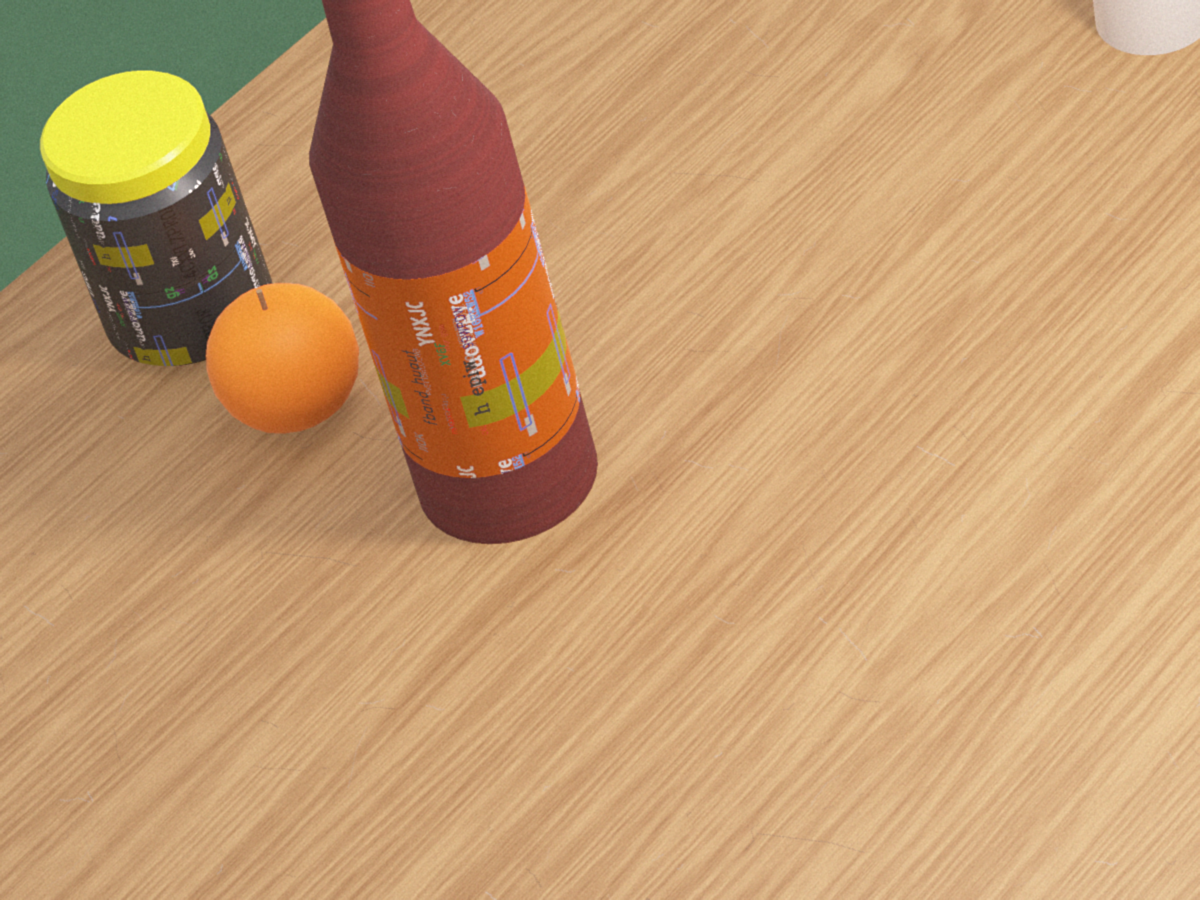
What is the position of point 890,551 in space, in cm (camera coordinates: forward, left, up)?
(136.7, -11.4, -4.0)

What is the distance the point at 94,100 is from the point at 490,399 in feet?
0.813

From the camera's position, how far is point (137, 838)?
1337mm

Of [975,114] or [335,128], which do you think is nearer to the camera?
[335,128]

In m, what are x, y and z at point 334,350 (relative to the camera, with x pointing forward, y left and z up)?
(1.444, 0.110, 0.041)

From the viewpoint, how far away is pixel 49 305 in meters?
1.562

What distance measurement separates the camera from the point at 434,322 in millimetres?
1319

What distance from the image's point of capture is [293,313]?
56.74 inches

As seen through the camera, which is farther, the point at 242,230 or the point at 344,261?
the point at 242,230

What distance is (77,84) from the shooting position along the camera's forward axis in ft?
10.327

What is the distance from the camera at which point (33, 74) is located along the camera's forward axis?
317.0cm

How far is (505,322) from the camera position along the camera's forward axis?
4.364 ft

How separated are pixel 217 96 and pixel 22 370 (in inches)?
62.60

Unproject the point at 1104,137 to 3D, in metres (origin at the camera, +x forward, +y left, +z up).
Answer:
(1.509, -0.219, 0.136)

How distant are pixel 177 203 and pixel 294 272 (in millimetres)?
107

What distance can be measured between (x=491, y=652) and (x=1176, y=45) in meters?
0.429

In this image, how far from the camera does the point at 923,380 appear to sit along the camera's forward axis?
1428 mm

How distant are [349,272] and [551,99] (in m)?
0.297

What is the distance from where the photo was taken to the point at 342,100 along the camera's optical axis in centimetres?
126.8

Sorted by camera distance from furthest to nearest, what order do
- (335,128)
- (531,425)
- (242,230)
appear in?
(242,230), (531,425), (335,128)

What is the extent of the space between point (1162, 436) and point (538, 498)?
250 mm

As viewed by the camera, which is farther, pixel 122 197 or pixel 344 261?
pixel 122 197

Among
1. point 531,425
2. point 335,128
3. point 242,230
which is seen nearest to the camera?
point 335,128
